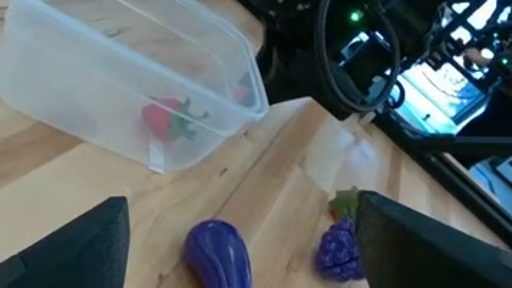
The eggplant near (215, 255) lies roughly 0.175 m from the fingertips.
